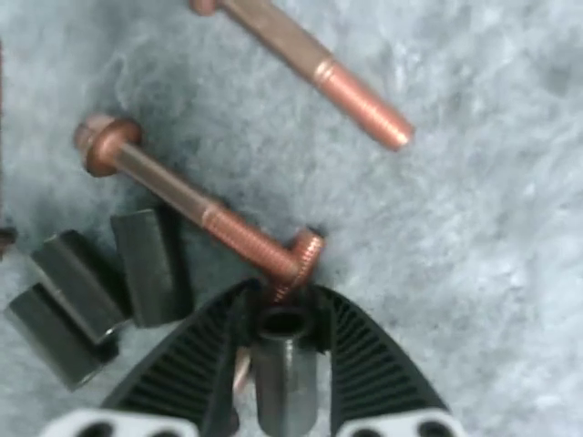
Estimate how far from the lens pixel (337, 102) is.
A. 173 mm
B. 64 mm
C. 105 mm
C
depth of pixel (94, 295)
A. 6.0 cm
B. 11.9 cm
B
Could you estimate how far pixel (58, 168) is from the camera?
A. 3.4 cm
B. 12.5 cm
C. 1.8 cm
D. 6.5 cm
B
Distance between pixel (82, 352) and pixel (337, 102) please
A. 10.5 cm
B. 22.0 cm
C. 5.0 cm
A
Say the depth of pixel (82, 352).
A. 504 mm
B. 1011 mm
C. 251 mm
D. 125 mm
D
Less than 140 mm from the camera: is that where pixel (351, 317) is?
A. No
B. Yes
B
